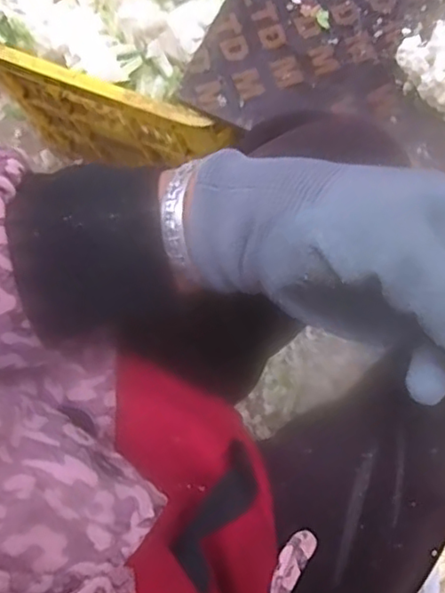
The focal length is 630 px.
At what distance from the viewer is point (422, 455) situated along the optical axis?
0.403 m

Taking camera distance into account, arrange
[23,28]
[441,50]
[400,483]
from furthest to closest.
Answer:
[23,28], [441,50], [400,483]

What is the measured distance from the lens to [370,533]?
15.82 inches

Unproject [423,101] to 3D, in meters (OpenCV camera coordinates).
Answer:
(0.219, -0.211, 0.667)

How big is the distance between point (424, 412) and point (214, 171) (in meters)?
0.229

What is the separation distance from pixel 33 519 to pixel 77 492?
2.5cm

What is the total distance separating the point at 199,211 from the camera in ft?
0.938

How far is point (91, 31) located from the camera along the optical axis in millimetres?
786

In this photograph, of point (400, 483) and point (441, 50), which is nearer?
point (400, 483)

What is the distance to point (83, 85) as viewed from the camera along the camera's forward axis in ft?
2.424

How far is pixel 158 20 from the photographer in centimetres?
82.0

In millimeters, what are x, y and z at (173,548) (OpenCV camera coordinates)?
(-25, 135, 339)

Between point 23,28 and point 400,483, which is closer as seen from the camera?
point 400,483

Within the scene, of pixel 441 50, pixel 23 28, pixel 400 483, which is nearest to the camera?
pixel 400 483

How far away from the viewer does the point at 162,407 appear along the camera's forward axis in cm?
40.2

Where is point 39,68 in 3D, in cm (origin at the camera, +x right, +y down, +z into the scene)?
(-20.6, -25.9, 75.4)

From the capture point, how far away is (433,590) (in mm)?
580

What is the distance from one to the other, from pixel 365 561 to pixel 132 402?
184mm

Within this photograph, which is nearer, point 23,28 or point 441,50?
point 441,50

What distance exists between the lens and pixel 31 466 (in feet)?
0.867

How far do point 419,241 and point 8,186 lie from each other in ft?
0.677

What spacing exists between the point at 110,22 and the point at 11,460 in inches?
27.15

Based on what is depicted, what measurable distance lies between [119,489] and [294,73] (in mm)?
549
